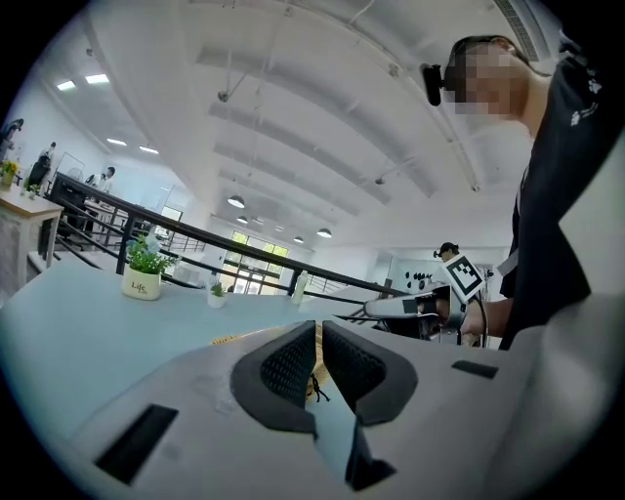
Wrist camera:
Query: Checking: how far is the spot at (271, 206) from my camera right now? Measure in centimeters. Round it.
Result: 596 centimeters
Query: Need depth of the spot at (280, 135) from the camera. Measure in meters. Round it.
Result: 3.02 meters
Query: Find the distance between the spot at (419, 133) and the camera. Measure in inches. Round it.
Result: 76 inches
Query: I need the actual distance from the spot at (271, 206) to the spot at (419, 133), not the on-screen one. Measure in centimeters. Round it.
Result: 552 centimeters
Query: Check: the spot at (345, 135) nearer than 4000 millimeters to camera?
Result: yes
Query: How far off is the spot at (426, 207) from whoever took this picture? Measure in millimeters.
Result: 3414 millimeters
